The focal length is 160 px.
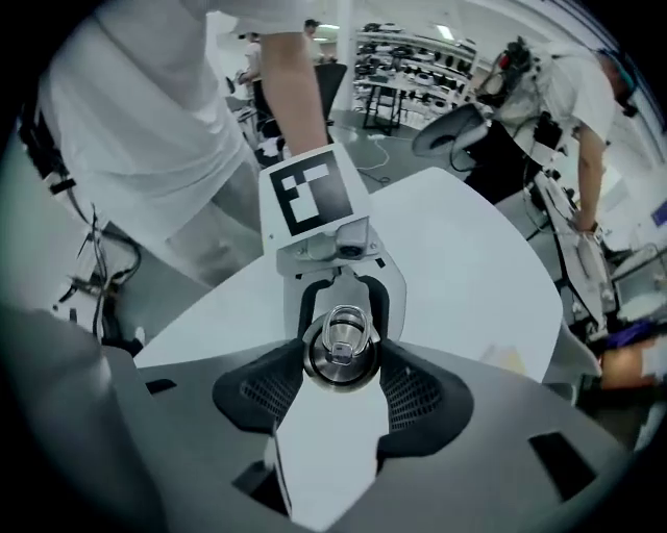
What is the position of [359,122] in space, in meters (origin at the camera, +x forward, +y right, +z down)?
(2.091, 0.316, -2.398)

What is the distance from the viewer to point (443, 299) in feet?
0.743

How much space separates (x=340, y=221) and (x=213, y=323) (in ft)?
0.939

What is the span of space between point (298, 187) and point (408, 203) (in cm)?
28.6

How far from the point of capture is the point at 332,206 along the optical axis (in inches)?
4.19

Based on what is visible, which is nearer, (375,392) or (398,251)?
(375,392)

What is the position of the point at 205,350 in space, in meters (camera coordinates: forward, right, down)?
(0.205, -0.234, 0.149)

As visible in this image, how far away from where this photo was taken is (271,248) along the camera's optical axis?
0.112m

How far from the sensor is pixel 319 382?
3.60 inches

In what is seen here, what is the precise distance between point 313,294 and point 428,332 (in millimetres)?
182

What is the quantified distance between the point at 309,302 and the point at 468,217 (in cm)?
39.0

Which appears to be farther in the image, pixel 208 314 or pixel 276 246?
pixel 208 314

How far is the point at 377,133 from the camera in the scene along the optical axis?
1894mm

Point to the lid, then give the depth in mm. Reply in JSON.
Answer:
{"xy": [339, 354], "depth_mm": 89}

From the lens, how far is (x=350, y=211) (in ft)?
0.353

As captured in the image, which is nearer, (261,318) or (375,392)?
(375,392)

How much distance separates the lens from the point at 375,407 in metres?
0.168

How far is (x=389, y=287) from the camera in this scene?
0.448 feet
